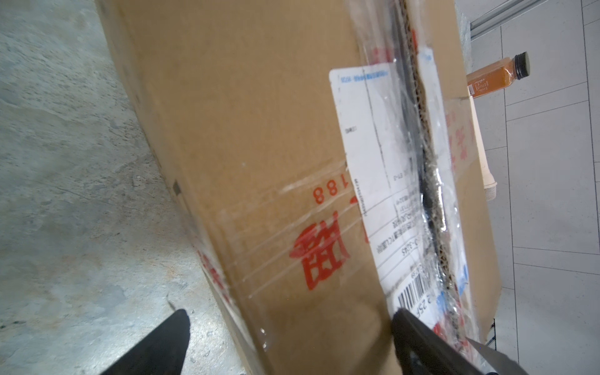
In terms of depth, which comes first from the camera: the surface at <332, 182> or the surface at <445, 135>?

The surface at <332, 182> is closest.

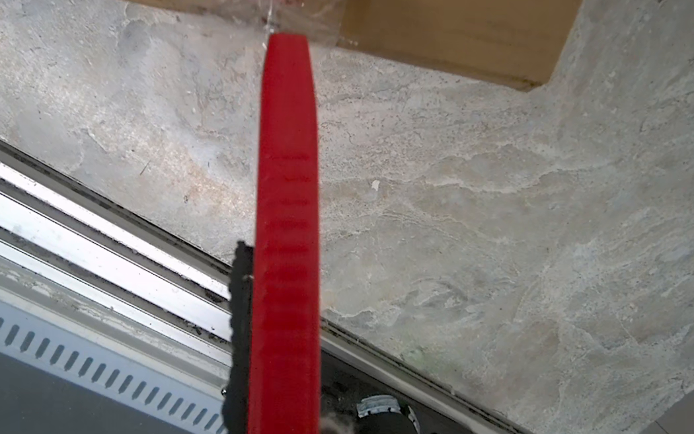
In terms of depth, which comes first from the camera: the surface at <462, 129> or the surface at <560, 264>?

The surface at <462, 129> is closest.

